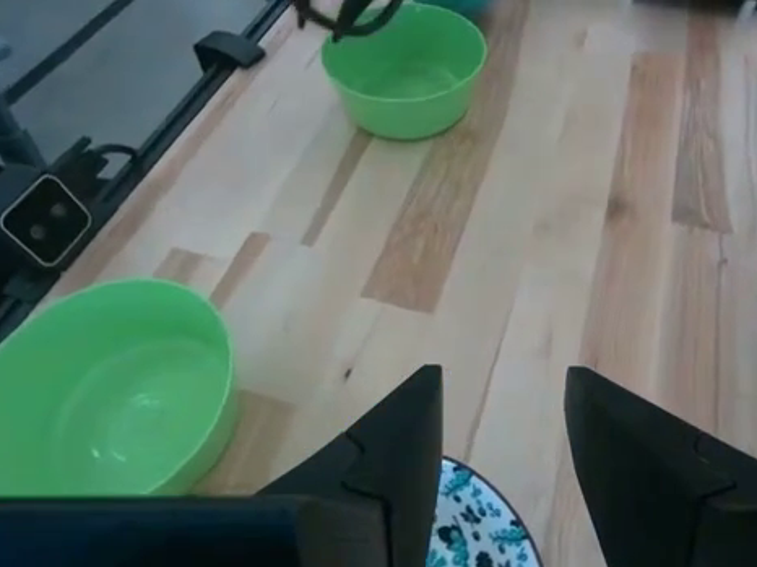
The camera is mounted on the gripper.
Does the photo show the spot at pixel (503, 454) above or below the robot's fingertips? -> below
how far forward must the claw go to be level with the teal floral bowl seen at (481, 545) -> 5.5 centimetres
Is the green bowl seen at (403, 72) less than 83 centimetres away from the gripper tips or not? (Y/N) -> Y
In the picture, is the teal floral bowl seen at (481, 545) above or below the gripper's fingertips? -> below
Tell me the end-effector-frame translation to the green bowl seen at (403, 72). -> 5.1 centimetres to the left / 7.7 centimetres up / 37.9 centimetres forward
